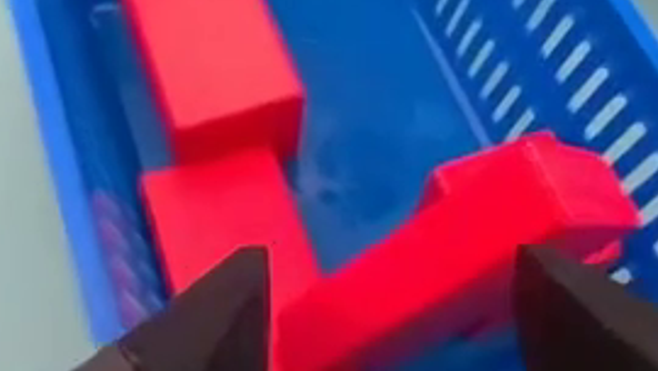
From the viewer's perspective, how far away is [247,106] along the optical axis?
0.163 m

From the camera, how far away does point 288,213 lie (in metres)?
0.167

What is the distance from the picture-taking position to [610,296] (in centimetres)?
8.8

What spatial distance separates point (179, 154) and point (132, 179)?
0.071 ft

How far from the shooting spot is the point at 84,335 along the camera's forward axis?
0.168m

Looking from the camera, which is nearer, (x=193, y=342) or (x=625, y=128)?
(x=193, y=342)

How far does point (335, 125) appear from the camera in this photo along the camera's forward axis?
0.200 m

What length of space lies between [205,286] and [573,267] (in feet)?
0.145

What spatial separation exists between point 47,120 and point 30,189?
0.185 feet

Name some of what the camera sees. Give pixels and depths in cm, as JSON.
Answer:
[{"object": "red block", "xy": [447, 272], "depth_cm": 12.0}]

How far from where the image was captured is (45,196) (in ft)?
0.596

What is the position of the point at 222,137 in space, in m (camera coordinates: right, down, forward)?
(-0.023, -0.010, 0.167)

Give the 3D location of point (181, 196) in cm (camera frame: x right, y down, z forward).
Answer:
(-3.1, 0.2, 16.5)

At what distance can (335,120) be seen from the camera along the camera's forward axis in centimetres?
20.1

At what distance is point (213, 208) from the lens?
0.540 feet

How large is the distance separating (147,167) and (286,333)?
66 millimetres

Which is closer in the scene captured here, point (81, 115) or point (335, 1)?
point (81, 115)

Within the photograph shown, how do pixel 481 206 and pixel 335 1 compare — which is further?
pixel 335 1
